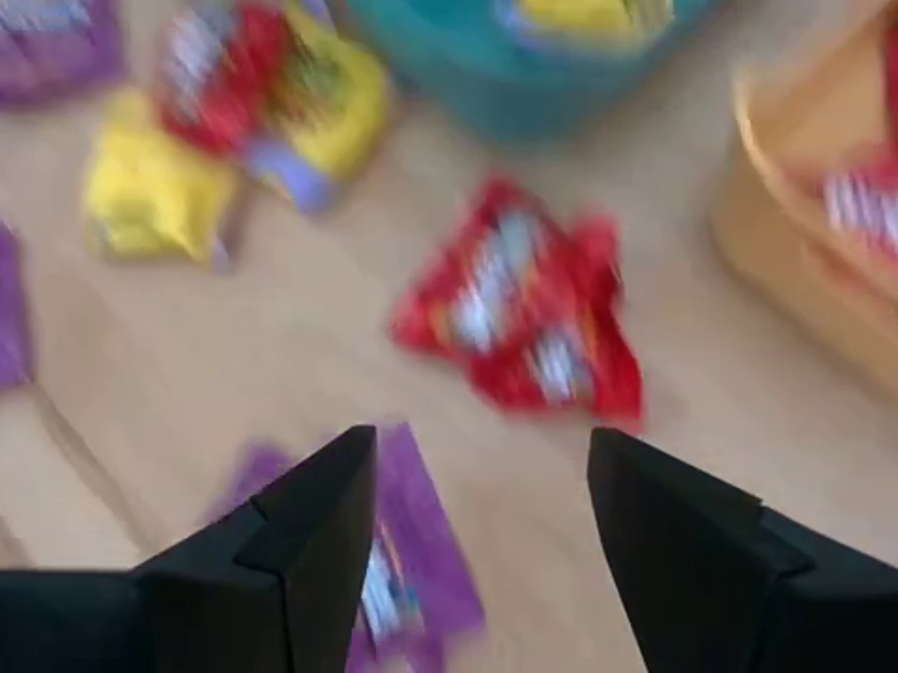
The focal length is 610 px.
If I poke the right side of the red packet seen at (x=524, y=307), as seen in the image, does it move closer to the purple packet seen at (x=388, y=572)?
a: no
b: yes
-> b
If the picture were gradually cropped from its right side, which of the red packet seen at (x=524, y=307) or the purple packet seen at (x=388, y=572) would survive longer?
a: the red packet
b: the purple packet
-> b
